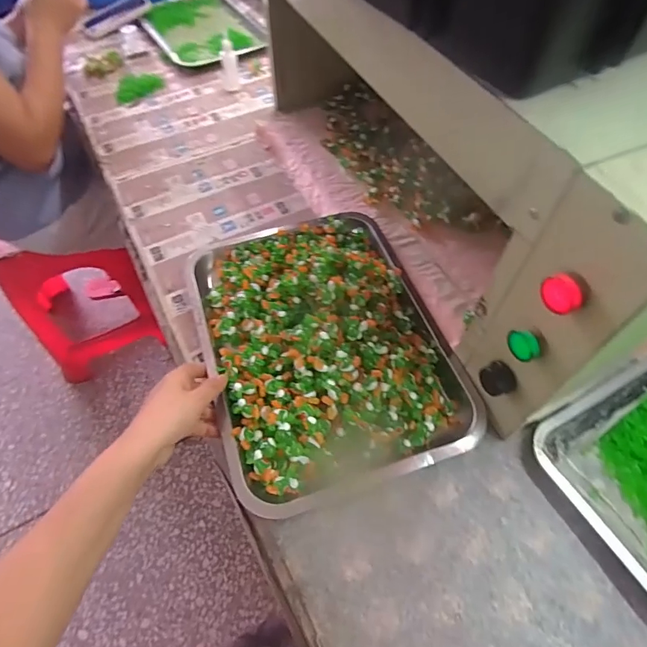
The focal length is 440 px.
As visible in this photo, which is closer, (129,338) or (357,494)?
(357,494)

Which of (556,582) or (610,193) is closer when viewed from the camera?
(610,193)

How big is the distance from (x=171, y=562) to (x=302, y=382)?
0.86m

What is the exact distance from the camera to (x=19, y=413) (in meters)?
1.26

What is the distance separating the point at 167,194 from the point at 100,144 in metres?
0.17

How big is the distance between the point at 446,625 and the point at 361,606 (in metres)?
0.07

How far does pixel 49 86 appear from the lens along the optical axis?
0.74 m

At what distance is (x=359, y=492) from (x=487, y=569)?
13.0 cm

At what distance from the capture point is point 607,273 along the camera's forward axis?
273 millimetres

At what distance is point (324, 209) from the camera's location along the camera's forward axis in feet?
2.11

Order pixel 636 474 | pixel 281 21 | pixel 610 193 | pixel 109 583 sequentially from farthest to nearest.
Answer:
pixel 109 583 → pixel 281 21 → pixel 636 474 → pixel 610 193

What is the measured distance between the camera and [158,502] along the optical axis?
1130mm

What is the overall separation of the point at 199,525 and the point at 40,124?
3.024 ft

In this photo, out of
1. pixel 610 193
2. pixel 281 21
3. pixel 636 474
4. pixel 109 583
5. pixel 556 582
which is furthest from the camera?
pixel 109 583

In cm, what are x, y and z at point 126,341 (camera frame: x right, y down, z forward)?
(-59.8, 5.6, 133.6)

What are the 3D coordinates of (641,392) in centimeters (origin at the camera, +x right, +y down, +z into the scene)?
(34.1, 7.4, 47.2)

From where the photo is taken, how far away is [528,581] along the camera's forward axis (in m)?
0.39

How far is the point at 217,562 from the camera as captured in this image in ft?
3.43

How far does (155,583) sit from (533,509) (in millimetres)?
957

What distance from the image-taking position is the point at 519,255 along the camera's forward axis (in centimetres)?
33.9

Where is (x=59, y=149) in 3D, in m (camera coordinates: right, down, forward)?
(-0.507, -0.334, 0.845)

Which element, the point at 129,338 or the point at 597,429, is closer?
the point at 597,429

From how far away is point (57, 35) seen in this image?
0.74 m
